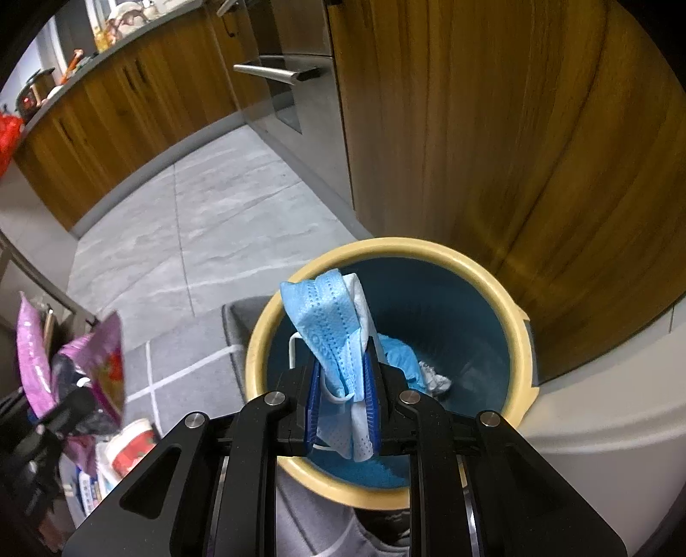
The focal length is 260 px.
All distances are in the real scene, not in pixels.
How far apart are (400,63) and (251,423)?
0.960 ft

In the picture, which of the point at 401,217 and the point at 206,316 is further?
the point at 401,217

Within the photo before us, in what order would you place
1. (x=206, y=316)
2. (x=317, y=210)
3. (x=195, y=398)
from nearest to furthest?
(x=195, y=398)
(x=206, y=316)
(x=317, y=210)

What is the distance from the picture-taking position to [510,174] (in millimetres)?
166

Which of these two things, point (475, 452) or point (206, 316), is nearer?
point (475, 452)

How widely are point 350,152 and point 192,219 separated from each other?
2.137 ft

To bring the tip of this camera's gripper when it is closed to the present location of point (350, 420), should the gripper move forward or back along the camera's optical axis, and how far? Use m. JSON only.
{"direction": "back", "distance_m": 0.026}

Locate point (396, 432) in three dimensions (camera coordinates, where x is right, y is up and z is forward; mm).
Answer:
(15, -42, 65)

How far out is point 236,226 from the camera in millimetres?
716

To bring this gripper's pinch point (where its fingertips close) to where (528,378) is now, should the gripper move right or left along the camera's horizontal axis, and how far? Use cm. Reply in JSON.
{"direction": "right", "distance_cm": 15.2}

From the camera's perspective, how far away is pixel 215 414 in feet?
0.755

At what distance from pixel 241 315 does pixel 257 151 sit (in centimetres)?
89.5

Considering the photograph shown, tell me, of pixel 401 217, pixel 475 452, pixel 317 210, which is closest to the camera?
pixel 475 452

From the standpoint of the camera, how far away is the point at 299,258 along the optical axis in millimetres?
623

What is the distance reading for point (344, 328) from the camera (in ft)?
0.353

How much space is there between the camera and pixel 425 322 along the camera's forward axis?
348 millimetres

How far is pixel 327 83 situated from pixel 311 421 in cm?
42.0

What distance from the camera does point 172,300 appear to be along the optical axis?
0.606 meters

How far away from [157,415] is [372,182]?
1.457 feet

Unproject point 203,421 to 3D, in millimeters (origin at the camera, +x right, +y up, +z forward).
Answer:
(-41, -40, 61)

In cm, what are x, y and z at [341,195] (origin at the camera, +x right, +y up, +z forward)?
(-0.5, 18.6, 53.8)

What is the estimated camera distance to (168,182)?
97.1 cm

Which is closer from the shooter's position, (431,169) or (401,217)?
(431,169)

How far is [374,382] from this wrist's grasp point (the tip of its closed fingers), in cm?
4.5

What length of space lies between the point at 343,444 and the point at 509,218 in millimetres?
214

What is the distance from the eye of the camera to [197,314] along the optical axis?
0.575 m

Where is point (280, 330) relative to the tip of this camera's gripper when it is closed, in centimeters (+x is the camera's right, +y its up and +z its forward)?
(-6.5, -1.1, 13.1)
